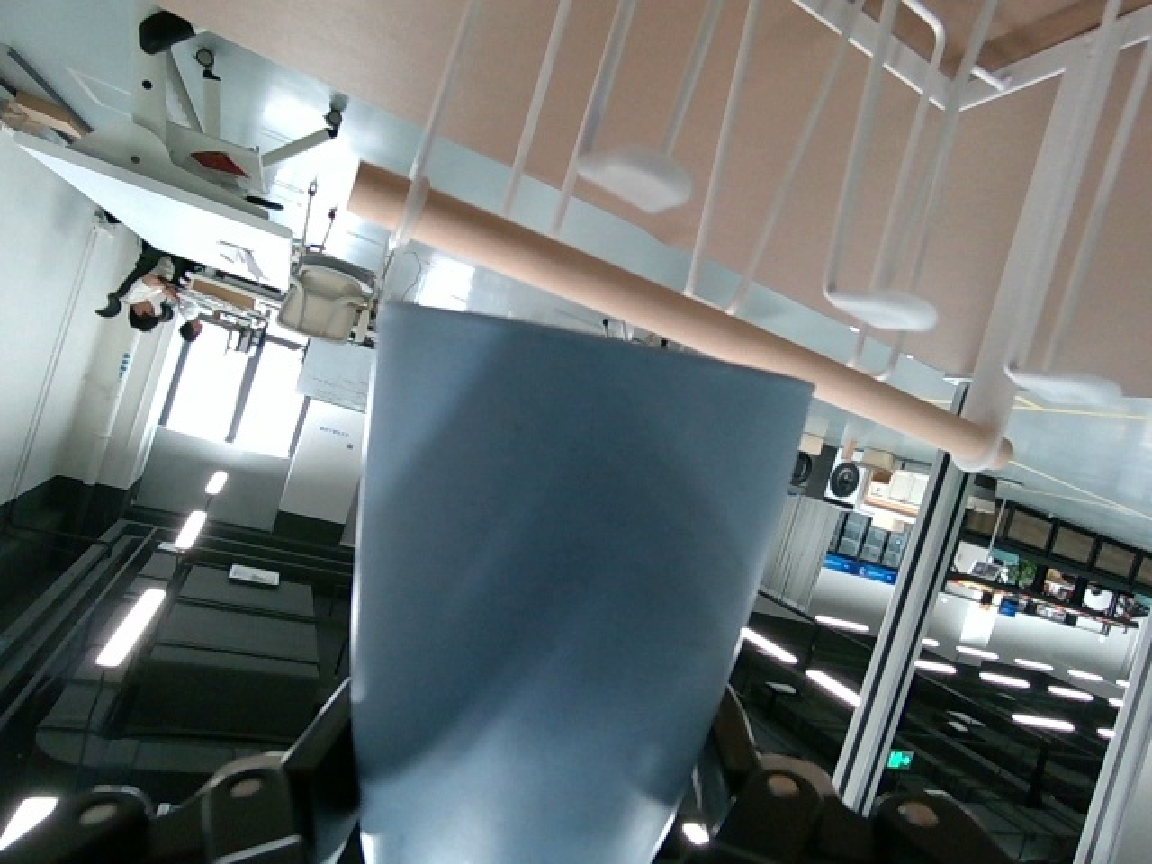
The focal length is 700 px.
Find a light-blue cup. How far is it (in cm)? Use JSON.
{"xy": [573, 494], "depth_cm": 9.9}
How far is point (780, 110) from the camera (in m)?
0.39
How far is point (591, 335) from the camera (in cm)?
9.3
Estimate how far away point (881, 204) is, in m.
0.46
